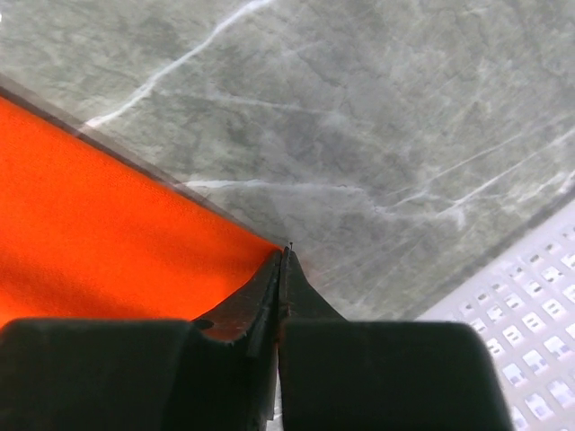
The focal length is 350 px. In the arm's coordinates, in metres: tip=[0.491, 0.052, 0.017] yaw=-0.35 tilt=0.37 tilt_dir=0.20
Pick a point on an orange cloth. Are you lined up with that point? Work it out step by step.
Orange cloth: pixel (101, 242)
Going straight down, the gripper lands at: (281, 255)
Error right in the image ≈ -0.063 m
Error up in the image ≈ 0.027 m
Image right, in the arm's axes = (cos(yaw), sin(yaw)) = (cos(-0.35), sin(-0.35)) = (0.939, -0.343)
Image up, in the arm's axes = (-sin(yaw), cos(yaw)) = (0.343, 0.939)
Move = error right × image right + error up × image up = -0.063 × (0.939, -0.343) + 0.027 × (0.343, 0.939) = (-0.050, 0.047) m
New position = tip + move = (0.491, 0.052) + (-0.050, 0.047) = (0.441, 0.099) m
Length of the move = √((-0.050)² + 0.047²) = 0.069 m
Lined up (within 0.02 m)? 0.069 ≥ 0.02, so no
